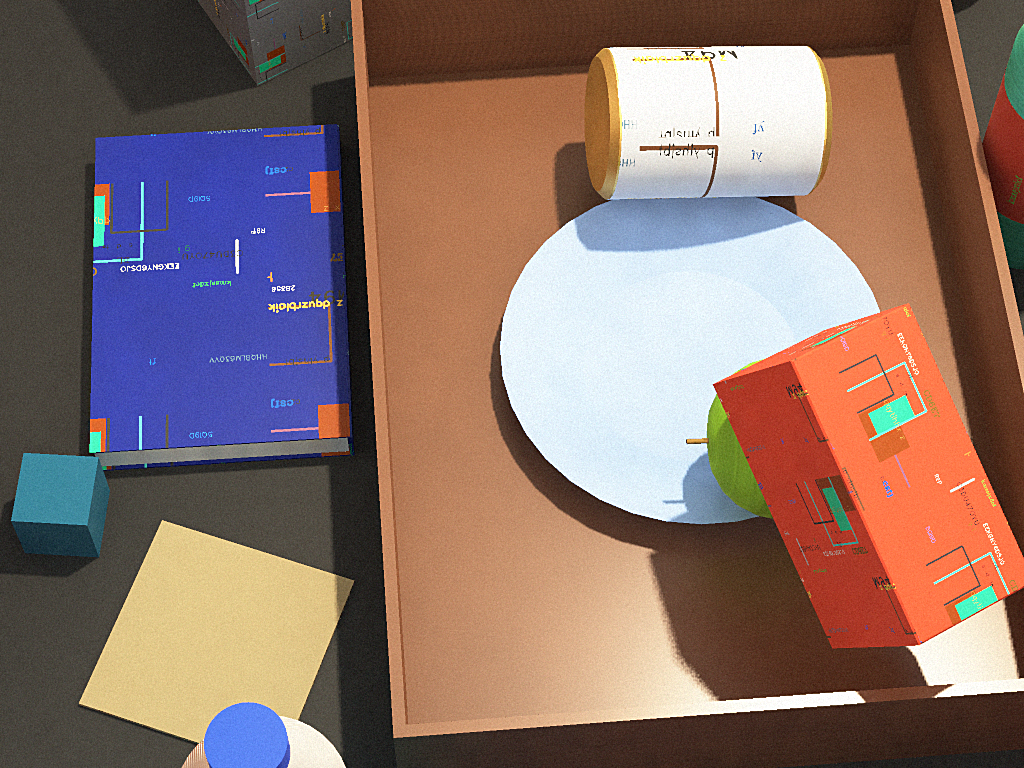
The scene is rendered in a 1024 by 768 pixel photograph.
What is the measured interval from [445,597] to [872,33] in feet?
1.277

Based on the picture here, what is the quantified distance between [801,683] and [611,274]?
0.230m

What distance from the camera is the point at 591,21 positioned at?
119.1 centimetres

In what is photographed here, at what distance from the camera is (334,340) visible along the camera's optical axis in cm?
112.2

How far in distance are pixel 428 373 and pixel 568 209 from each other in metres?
0.119

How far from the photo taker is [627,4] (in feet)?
3.874

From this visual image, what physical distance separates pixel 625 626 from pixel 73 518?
0.259 metres

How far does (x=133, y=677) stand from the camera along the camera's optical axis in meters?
1.056

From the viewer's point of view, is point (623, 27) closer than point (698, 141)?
No

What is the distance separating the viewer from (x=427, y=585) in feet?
3.535

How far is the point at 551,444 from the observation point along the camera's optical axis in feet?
3.587

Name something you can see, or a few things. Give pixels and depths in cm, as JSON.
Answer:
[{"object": "box", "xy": [873, 482], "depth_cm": 93.7}, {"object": "plate", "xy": [661, 337], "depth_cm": 113.8}]

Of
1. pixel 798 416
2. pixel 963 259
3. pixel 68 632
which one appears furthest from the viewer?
pixel 963 259

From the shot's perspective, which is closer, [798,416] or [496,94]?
[798,416]

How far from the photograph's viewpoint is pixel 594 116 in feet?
3.732

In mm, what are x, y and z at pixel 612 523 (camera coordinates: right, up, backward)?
(48, -66, -1093)

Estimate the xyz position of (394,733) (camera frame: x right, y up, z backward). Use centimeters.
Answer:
(-4.9, -14.7, -96.6)

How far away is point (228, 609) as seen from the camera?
1072 millimetres
